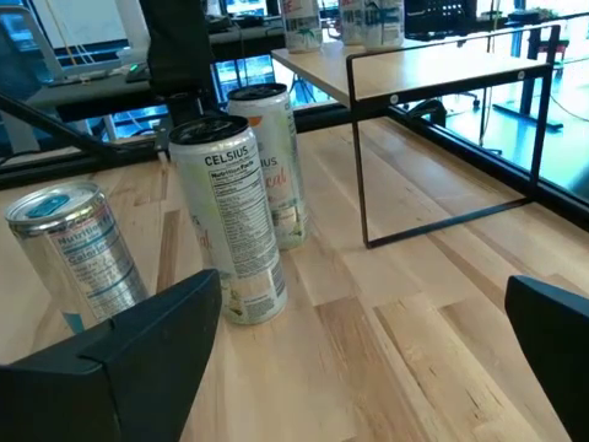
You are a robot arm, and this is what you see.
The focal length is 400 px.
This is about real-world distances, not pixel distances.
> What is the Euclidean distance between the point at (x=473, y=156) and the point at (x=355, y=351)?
Close to 35.6 centimetres.
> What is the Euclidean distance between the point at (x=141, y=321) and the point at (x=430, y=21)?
Close to 253.5 centimetres.
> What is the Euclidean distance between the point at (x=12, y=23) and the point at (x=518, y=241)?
Close to 265.6 centimetres.
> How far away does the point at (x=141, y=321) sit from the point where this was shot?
7.4 centimetres.
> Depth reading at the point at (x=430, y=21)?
The point at (x=430, y=21) sits about 218.8 centimetres away.
